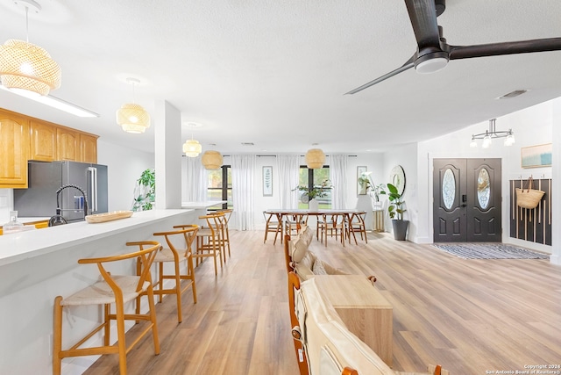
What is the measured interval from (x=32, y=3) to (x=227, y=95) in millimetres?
1825

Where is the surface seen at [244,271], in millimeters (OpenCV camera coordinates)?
(-568, 1315, 4207)

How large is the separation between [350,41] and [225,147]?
589cm

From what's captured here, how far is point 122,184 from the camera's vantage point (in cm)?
691

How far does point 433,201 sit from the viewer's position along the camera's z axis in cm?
641

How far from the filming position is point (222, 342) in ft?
7.43

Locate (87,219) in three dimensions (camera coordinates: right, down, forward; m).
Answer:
(-1.62, 0.27, 2.26)

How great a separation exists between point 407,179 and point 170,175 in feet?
19.0

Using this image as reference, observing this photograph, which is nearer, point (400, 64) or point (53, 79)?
point (53, 79)

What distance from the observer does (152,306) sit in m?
2.00

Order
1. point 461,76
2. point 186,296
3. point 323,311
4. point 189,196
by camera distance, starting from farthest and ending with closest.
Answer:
point 189,196
point 186,296
point 461,76
point 323,311

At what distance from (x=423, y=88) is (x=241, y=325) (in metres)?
3.15

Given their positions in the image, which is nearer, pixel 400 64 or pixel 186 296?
pixel 400 64

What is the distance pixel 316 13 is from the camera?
170cm

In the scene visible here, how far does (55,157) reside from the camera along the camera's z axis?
4.52m

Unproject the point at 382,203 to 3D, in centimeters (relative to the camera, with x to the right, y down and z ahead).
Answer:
(316, 49, 834)

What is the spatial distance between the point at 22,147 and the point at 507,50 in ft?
18.4

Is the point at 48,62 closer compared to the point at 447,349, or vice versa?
the point at 48,62

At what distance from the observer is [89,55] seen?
2.22m

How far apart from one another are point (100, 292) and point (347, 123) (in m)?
4.14

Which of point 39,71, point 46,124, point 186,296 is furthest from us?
point 46,124

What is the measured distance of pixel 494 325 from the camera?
2.51m

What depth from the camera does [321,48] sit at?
212 cm
